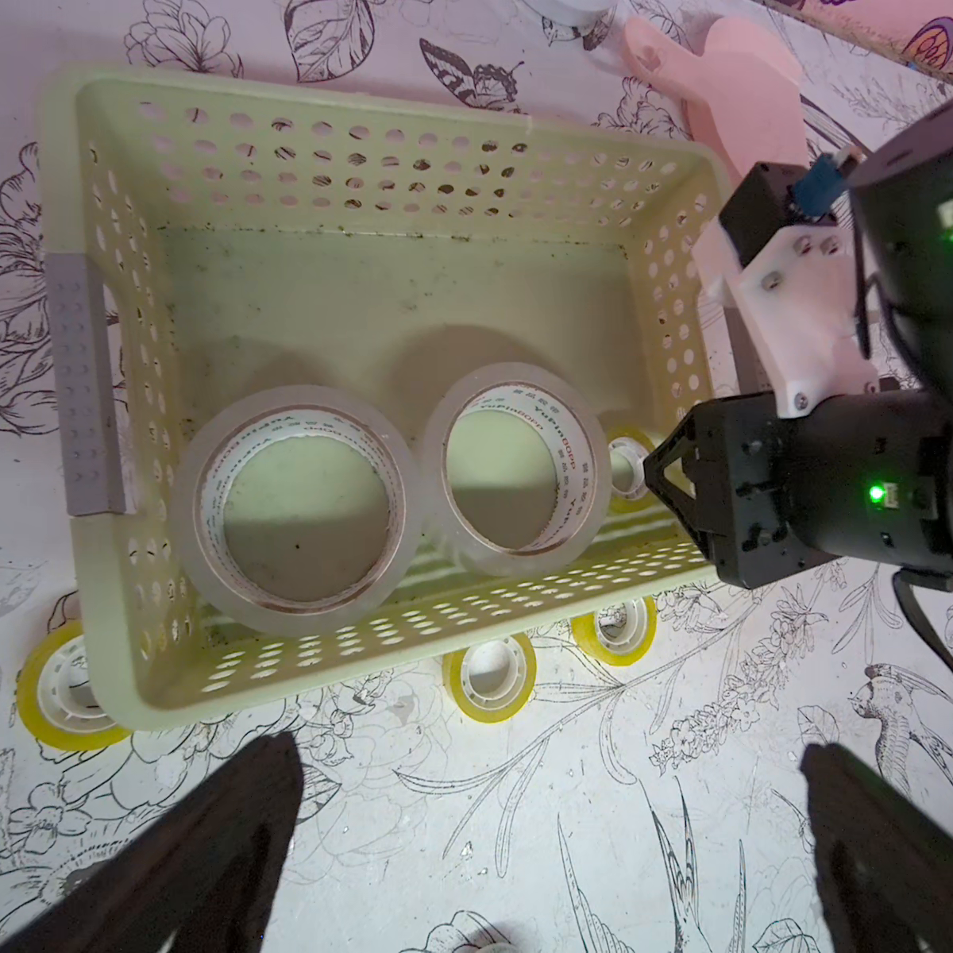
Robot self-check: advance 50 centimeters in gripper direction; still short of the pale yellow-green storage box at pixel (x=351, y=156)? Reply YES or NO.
NO

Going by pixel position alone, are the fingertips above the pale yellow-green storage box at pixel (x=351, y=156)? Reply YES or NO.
NO

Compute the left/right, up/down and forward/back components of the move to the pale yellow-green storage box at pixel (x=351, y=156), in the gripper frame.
left 9.3 centimeters; up 9.7 centimeters; forward 22.0 centimeters

